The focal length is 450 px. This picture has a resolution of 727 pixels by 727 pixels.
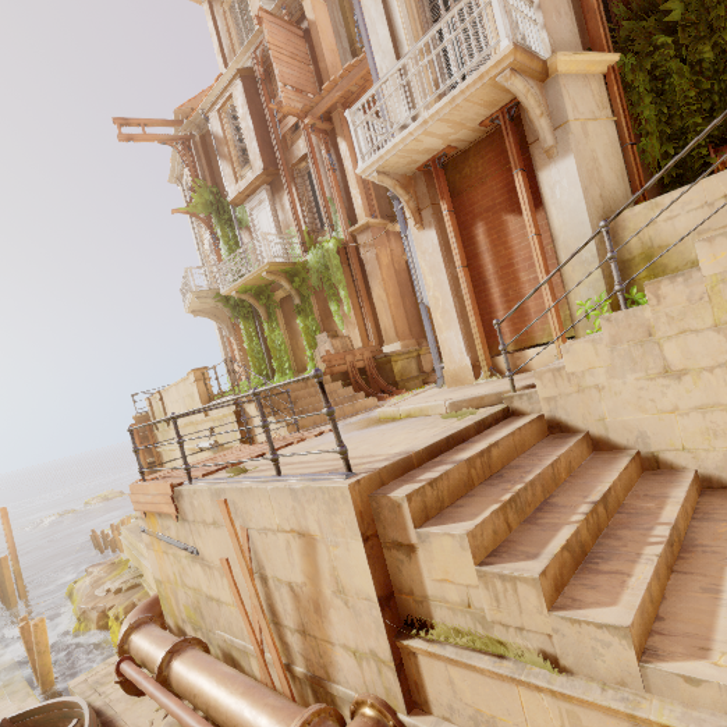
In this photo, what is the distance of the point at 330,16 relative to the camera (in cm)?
1645

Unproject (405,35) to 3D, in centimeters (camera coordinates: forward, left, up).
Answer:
(917, -82, 637)

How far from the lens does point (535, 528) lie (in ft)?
11.7

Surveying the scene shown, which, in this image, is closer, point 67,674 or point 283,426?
point 283,426

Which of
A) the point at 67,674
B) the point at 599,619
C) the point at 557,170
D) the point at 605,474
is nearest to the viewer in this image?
the point at 599,619

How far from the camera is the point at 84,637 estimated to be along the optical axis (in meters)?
16.4

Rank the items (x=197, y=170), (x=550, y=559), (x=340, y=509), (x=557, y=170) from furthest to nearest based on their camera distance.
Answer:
(x=197, y=170) > (x=557, y=170) > (x=340, y=509) > (x=550, y=559)

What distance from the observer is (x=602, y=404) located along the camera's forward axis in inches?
203

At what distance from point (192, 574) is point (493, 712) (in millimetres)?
4539

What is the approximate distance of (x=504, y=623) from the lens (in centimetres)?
306

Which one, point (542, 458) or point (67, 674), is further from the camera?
point (67, 674)

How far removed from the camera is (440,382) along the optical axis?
32.5 feet

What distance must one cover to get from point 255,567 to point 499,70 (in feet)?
24.1

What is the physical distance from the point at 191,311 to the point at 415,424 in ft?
62.9

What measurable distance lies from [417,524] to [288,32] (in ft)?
58.2

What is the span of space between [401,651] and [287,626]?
1.55m

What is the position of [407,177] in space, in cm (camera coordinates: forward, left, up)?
(917, -86, 367)

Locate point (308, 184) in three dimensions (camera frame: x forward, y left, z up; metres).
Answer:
(17.81, 2.17, 6.90)

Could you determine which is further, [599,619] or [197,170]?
[197,170]

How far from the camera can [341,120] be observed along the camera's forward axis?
50.6 ft

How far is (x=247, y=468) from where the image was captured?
6169 mm

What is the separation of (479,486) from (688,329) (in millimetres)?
2646

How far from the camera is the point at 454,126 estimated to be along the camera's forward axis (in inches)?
306
